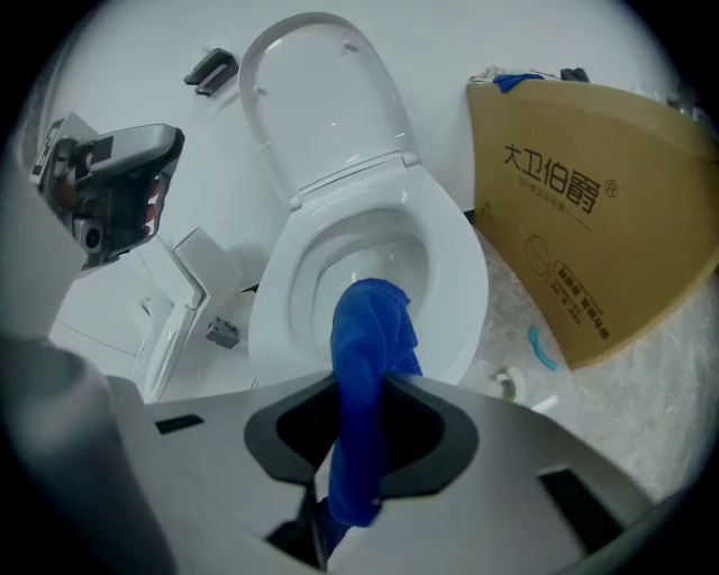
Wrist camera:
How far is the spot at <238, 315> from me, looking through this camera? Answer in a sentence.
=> The spot at <238, 315> appears at a camera distance of 737mm.
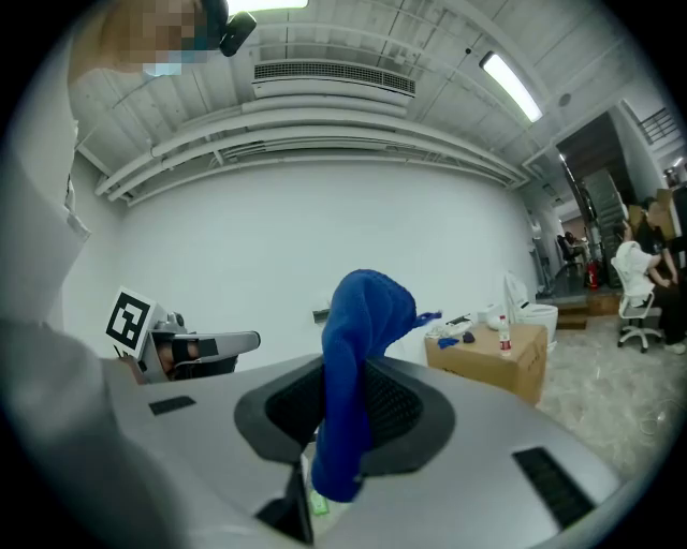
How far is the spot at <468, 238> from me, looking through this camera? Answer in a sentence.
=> The spot at <468, 238> appears at a camera distance of 1609mm.
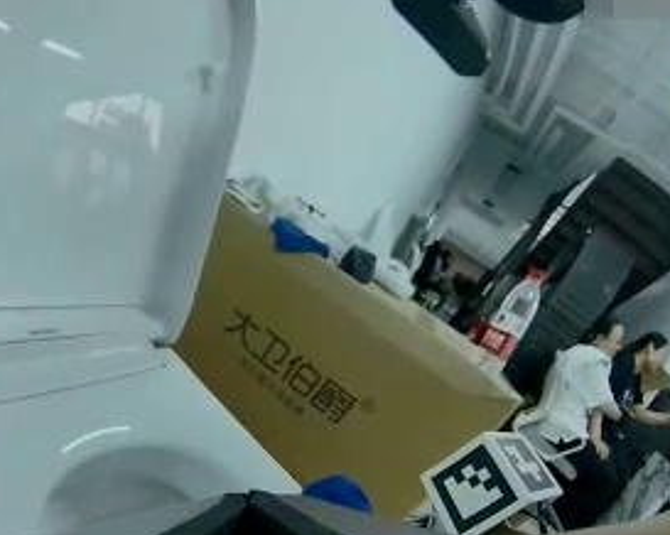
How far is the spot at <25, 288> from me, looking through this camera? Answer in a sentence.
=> The spot at <25, 288> appears at a camera distance of 293mm.
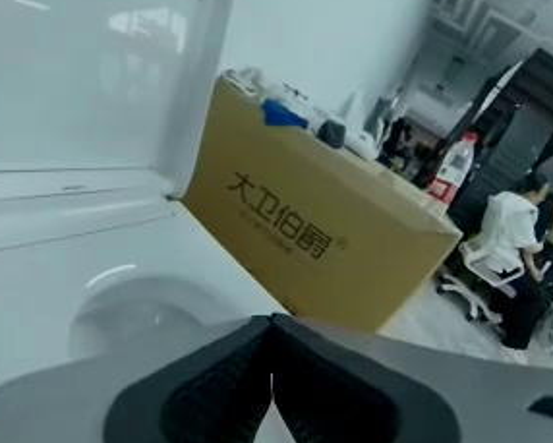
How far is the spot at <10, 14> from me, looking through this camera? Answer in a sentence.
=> The spot at <10, 14> appears at a camera distance of 186mm.
